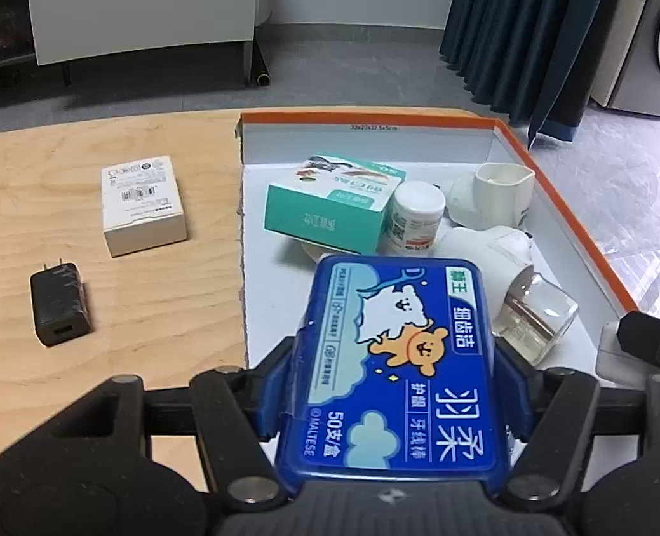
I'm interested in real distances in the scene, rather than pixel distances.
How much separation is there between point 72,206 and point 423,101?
1.224 metres

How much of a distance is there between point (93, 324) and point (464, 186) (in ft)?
0.887

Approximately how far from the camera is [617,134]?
1.393 metres

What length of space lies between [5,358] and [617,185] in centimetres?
140.0

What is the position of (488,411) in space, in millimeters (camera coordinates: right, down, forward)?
(40, 38, 114)

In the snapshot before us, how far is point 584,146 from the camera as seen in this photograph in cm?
128.9

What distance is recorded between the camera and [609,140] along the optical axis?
135.6 centimetres

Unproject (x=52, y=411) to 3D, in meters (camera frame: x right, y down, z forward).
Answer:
(-0.161, 0.082, 0.228)

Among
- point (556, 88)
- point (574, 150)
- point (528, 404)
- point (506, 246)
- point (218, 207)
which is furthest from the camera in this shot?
point (574, 150)

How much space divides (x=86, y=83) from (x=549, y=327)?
1537 mm

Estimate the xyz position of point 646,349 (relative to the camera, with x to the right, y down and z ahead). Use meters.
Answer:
(0.113, 0.032, 0.141)

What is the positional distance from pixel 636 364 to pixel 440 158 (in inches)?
11.73

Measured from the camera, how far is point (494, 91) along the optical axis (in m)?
1.351

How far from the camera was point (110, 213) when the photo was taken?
11.98 inches

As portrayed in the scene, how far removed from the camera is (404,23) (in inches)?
64.97

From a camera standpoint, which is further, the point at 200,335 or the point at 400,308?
the point at 200,335

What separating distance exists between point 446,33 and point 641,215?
97.0cm

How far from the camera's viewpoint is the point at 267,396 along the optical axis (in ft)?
0.361

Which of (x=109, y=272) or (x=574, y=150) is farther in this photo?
(x=574, y=150)

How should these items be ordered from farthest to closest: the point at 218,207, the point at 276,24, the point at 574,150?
1. the point at 276,24
2. the point at 574,150
3. the point at 218,207

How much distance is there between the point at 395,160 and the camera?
1.332ft

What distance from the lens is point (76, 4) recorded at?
92.2 cm

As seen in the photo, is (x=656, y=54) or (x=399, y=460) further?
(x=656, y=54)
